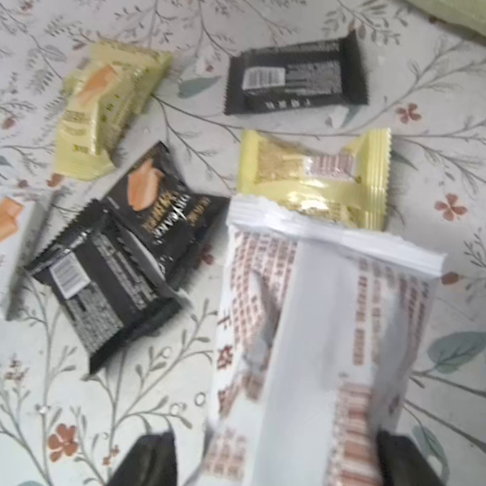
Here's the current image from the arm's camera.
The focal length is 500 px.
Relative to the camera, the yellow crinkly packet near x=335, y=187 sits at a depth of 0.242 m.
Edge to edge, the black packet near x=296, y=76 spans 0.041 m.
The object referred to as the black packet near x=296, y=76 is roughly 0.084 m long.
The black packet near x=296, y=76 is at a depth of 0.307 m.
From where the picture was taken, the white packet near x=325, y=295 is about 0.101 m away.
